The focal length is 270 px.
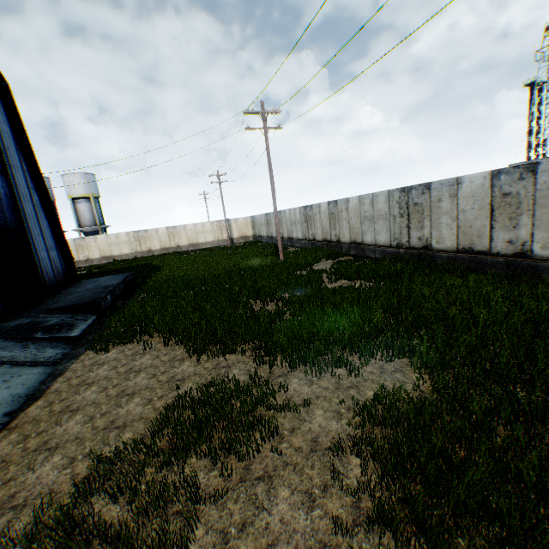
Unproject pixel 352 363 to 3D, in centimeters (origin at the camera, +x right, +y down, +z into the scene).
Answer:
(150, 172, 531)

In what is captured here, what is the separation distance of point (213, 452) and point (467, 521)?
2.99m

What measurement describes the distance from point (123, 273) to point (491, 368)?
22221mm

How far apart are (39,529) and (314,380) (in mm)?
4157

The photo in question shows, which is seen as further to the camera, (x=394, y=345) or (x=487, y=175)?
(x=487, y=175)

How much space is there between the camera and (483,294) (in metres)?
7.31

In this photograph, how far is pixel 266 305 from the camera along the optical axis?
33.7 ft

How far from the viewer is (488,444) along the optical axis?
3309mm

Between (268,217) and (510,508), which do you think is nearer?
(510,508)

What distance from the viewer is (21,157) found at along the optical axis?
47.9ft

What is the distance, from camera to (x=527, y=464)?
3.03m

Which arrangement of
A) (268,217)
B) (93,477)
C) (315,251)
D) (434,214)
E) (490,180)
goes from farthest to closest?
(268,217) → (315,251) → (434,214) → (490,180) → (93,477)

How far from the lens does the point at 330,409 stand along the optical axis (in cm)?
451

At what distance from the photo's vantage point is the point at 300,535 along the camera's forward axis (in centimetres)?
280

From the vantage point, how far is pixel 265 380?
5.20 m

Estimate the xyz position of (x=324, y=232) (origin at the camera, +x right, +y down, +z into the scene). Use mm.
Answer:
(3802, -3217, 20797)

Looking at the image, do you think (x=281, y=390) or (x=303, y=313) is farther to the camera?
(x=303, y=313)

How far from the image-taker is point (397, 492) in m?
3.06

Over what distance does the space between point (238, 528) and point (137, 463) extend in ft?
6.16

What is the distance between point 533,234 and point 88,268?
35773mm

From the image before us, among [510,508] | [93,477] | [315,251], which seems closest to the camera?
[510,508]

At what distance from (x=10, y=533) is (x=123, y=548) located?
1313mm

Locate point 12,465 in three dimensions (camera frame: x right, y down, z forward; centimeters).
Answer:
(-402, 293, 421)
